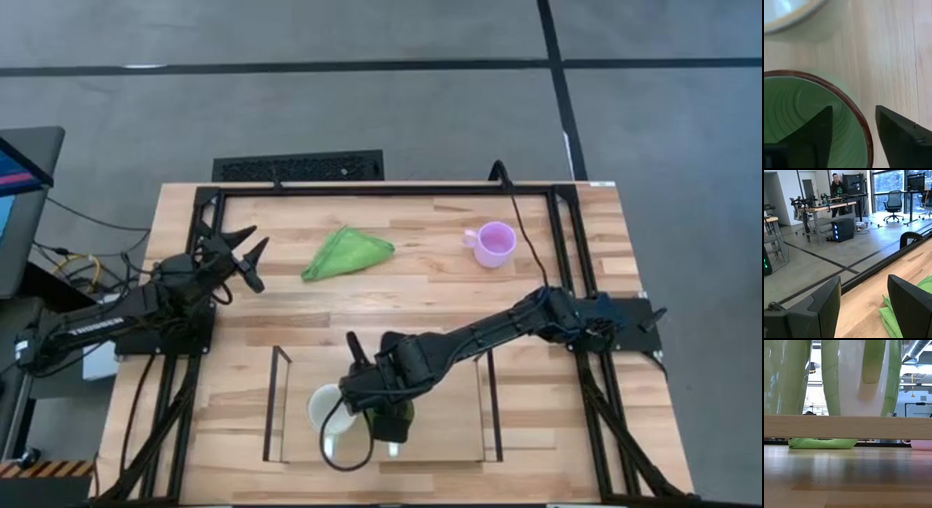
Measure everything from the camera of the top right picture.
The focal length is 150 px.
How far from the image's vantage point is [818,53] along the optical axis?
0.216 meters

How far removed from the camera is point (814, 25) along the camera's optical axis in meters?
0.209

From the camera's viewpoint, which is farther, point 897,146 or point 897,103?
point 897,103

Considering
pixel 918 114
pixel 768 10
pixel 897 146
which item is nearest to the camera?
pixel 897 146

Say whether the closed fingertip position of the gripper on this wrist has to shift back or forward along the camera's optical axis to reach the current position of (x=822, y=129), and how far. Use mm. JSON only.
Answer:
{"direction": "back", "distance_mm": 39}

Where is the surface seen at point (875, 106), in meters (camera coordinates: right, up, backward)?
(0.040, -0.033, -0.229)

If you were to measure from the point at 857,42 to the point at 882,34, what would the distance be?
0.119 ft

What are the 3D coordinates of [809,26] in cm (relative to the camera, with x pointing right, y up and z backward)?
(-5.5, 8.0, -20.9)

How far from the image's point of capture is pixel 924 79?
22.4 cm

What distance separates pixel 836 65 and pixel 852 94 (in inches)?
1.91

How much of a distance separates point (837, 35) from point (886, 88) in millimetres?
105

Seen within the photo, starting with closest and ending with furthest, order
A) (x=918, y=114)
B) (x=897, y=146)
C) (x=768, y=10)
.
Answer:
(x=897, y=146)
(x=768, y=10)
(x=918, y=114)

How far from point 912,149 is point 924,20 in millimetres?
202

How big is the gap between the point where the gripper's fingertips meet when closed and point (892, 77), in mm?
131

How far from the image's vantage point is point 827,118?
3.29 inches

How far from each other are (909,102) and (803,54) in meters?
0.170

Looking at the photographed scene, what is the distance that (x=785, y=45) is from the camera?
8.38 inches

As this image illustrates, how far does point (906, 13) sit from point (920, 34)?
35 millimetres

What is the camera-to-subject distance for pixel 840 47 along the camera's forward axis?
0.704 feet

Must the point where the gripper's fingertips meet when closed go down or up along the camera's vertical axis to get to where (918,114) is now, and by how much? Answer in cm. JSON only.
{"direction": "down", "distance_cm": 2.6}

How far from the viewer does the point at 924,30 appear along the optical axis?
213 mm

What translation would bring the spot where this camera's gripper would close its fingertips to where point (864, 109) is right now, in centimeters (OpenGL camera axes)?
(2.0, -2.0, -12.0)

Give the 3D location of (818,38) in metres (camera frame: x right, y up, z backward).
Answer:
(-0.042, 0.064, -0.212)

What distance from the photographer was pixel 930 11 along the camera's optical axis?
209mm

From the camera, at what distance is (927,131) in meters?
0.068

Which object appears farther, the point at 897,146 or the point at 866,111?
the point at 866,111
